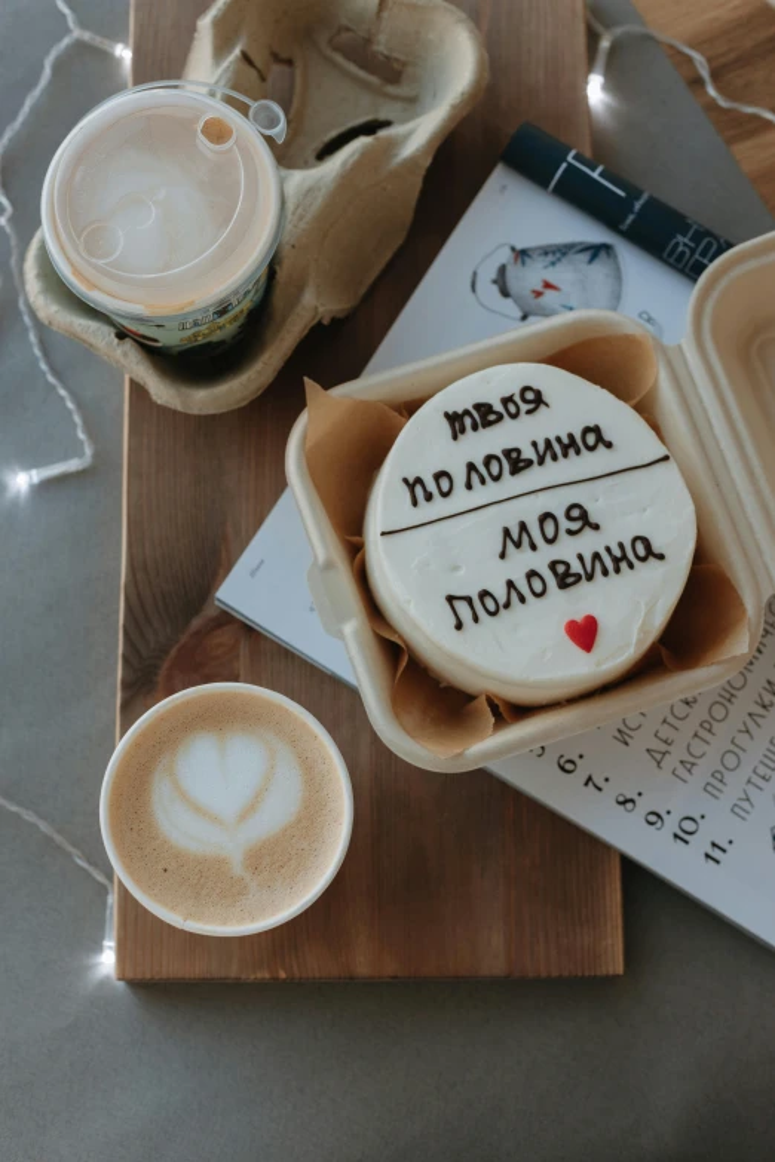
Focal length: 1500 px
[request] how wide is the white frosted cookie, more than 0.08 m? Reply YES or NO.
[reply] YES
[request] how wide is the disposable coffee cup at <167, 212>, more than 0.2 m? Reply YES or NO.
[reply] NO
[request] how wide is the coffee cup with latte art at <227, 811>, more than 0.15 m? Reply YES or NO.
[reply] NO
